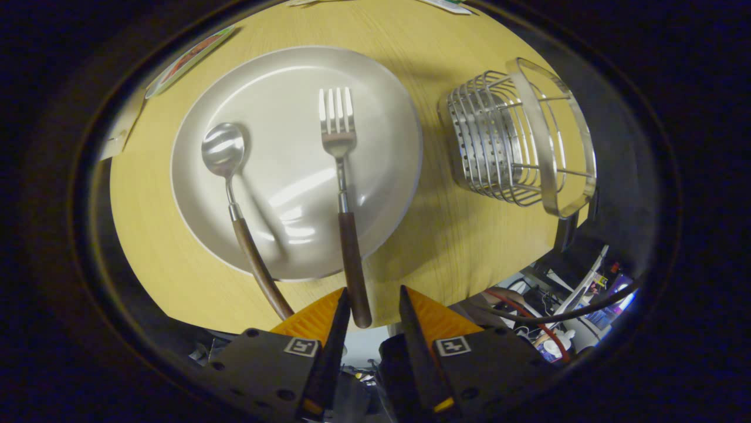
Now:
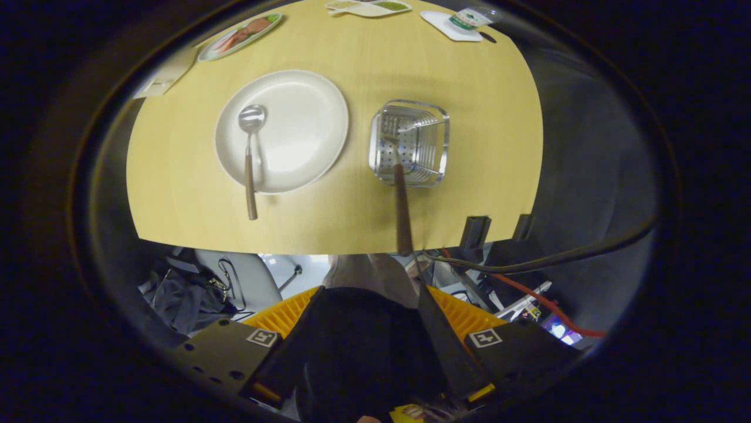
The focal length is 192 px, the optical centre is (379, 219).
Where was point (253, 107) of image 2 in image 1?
[221, 127]
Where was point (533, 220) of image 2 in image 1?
[595, 196]
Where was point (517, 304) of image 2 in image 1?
[587, 277]
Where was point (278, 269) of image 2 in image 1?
hidden
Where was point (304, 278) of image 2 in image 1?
hidden
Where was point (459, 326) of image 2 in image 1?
on the gripper
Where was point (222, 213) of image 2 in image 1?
[242, 302]
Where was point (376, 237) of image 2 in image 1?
[480, 279]
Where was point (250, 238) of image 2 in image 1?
hidden
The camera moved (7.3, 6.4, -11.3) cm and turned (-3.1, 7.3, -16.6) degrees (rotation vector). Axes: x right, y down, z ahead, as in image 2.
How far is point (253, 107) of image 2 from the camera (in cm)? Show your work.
Match in image 1: (221, 127)
Lens distortion: too large to triangulate
Depth ≈ 19.3 cm
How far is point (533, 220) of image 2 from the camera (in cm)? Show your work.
Match in image 1: (595, 196)
Lens distortion: too large to triangulate
Depth ≈ 37.1 cm
